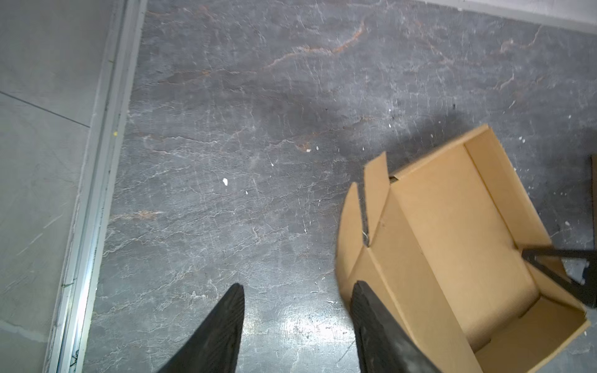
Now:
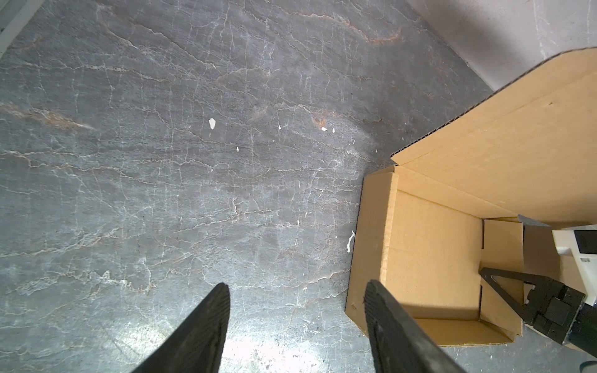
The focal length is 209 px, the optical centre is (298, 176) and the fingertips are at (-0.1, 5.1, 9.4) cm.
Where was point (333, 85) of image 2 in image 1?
[308, 110]
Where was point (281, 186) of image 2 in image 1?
[285, 208]
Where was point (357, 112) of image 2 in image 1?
[336, 123]
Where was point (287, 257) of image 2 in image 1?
[303, 258]
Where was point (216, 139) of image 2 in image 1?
[231, 191]
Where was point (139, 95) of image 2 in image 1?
[179, 182]
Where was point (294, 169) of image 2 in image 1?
[292, 192]
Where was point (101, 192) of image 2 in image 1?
[177, 247]
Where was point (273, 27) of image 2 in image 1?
[247, 90]
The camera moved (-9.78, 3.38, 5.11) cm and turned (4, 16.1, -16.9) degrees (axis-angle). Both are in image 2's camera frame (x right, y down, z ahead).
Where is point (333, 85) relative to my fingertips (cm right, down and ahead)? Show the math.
Match in image 1: (308, 110)
Lens distortion: small
With the camera's turn undone = (308, 110) rotated by (-4, -16.1, 16.9) degrees = (266, 122)
Shift in x = 266 - 333 = -67 px
Pixels from centre = 266 - 298 = -32 px
Depth = (focal length · move right - pixels from centre · move ahead) / shift = (209 · (-9.78) - (-32) · 5.11) / (-67) = (-2044.02 - (-163.52)) / (-67) = -1880.5 / (-67) = 28.1 cm
Right of the camera ≈ 4.8 cm
Down from the camera ≈ -11.4 cm
Offset = (right, down, depth) - fingertips = (4.8, -11.4, 28.1) - (-0.1, 5.1, 9.4) = (4.9, -16.5, 18.7) cm
Between the fingers? no
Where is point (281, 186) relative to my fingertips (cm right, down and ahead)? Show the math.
Match in image 1: (285, 208)
Lens distortion: small
With the camera's turn undone = (285, 208) rotated by (-4, -16.1, 16.9) degrees = (212, 211)
Shift in x = 212 - 281 = -69 px
Pixels from centre = 212 - 298 = -86 px
Depth = (focal length · move right - pixels from centre · move ahead) / shift = (209 · (-9.78) - (-86) · 5.11) / (-69) = (-2044.02 - (-439.46)) / (-69) = -1604.56 / (-69) = 23.3 cm
Right of the camera = (x - centre x) · depth / focal length = (281 - 298) · 23.3 / 209 = -1.9 cm
Down from the camera = (y - centre y) · depth / focal length = (186 - 176) · 23.3 / 209 = 1.1 cm
Offset = (right, down, depth) - fingertips = (-1.9, 1.1, 23.3) - (-0.1, 5.1, 9.4) = (-1.8, -4.0, 13.9) cm
Between the fingers? no
